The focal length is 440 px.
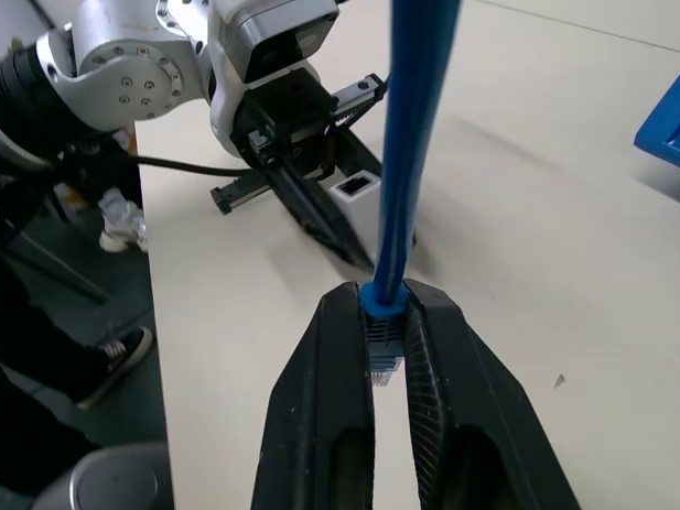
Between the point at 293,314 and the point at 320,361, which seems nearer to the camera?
the point at 320,361

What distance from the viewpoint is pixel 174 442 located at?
8.13 inches

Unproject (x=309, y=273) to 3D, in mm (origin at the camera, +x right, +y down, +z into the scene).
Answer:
(-18, 11, 250)

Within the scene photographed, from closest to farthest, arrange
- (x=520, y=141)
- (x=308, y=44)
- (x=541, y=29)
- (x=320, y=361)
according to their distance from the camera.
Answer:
(x=320, y=361), (x=308, y=44), (x=520, y=141), (x=541, y=29)

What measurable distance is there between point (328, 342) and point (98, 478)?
1.085 feet

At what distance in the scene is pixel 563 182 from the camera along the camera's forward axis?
0.24 meters

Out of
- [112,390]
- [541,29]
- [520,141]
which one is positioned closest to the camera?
[520,141]

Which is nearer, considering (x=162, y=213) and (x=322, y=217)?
(x=322, y=217)

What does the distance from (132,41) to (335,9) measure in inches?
4.51

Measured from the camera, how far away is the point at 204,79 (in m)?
0.24

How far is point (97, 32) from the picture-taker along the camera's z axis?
218 millimetres

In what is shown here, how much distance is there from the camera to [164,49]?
22.8 centimetres

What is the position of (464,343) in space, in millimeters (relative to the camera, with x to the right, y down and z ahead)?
(20, 15, 72)

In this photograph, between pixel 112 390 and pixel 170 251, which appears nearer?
pixel 170 251

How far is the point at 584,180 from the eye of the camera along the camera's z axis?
239 millimetres

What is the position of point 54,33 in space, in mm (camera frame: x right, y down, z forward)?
(-157, -122, 234)

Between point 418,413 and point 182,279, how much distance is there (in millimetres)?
235

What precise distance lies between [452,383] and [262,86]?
178 millimetres

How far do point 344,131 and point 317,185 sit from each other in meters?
0.04

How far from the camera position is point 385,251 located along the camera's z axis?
7.6 centimetres

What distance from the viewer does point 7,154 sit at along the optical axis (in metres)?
0.24

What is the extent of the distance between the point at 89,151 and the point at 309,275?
0.16 metres

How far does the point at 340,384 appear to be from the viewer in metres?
0.06
